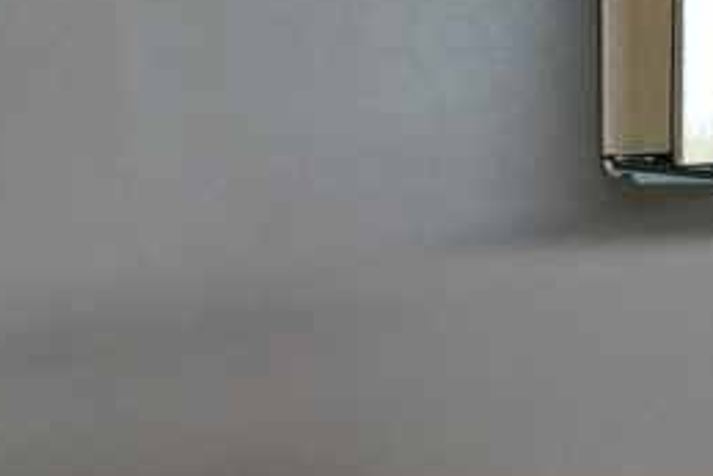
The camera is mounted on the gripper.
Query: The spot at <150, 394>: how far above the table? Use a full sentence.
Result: Measured up from the table, the spot at <150, 394> is at 0.0 cm.
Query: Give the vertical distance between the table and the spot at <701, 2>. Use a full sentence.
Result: Measured up from the table, the spot at <701, 2> is at 15.2 cm.
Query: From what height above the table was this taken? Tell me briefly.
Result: The camera is 59.1 cm above the table.
